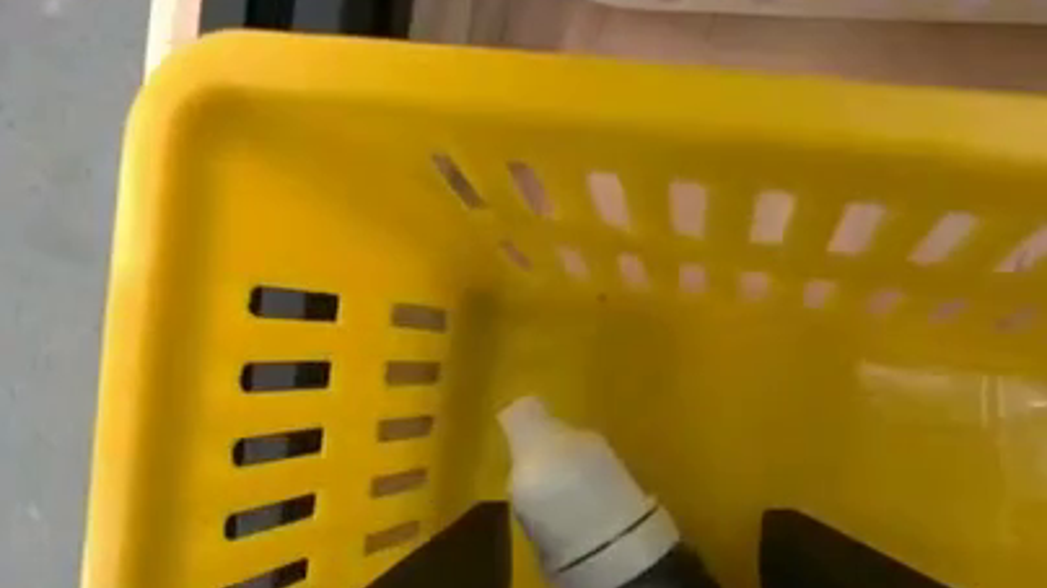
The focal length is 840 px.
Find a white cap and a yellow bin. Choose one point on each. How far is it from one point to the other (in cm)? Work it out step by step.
White cap: pixel (586, 506), depth ≈ 9.2 cm
Yellow bin: pixel (1001, 252), depth ≈ 7.1 cm
Offset in the image plane ≈ 4.3 cm
Depth offset = 9.2 - 7.1 = 2.1 cm
Straight-line distance = sqrt(offset in the image plane^2 + depth offset^2) = sqrt(4.3^2 + 2.1^2) = 4.8 cm
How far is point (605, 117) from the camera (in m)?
0.059
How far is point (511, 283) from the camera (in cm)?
10.6
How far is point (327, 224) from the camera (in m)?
0.085
